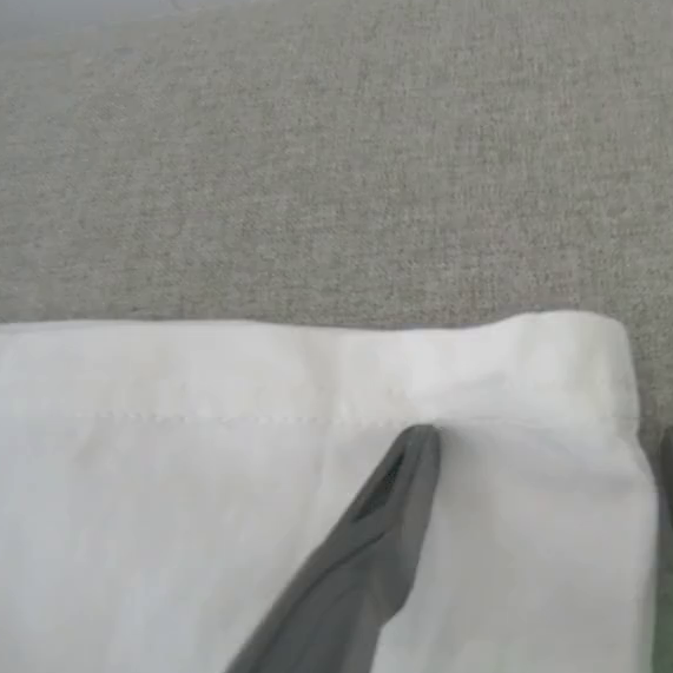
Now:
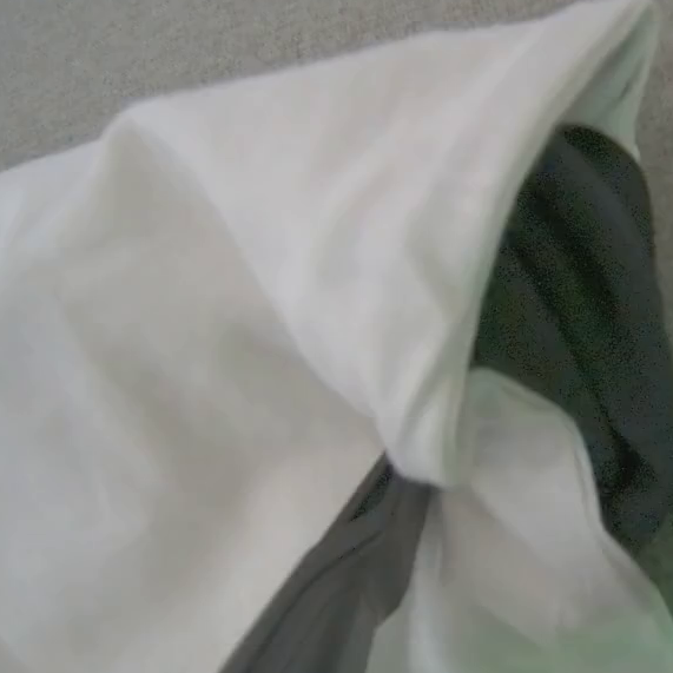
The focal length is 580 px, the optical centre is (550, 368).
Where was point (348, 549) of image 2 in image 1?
on the gripper
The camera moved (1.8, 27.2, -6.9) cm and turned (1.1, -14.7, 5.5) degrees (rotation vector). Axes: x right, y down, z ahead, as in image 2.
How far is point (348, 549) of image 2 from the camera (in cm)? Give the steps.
Match in image 1: it moves with the camera, so can't triangulate
Estimated depth ~ 7.7 cm
